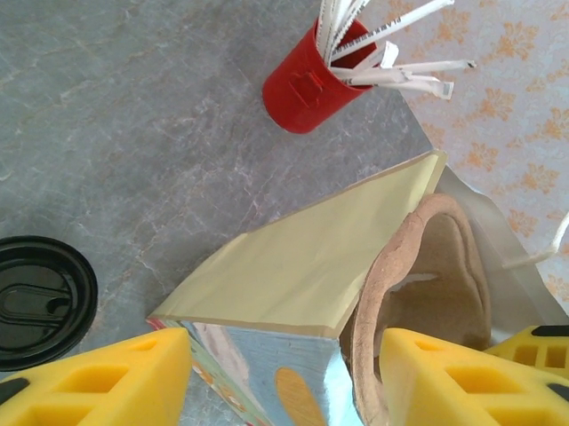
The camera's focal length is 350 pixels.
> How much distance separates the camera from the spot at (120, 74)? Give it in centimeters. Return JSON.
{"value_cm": 36.2}
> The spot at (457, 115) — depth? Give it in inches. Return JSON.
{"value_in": 23.9}
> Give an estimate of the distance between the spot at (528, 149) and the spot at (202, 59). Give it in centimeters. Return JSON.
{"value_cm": 51.9}
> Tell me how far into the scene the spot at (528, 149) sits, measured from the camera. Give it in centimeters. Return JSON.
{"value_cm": 55.7}
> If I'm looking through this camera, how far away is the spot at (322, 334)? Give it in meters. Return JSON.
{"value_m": 0.100}
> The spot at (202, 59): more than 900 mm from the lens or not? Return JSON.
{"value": false}
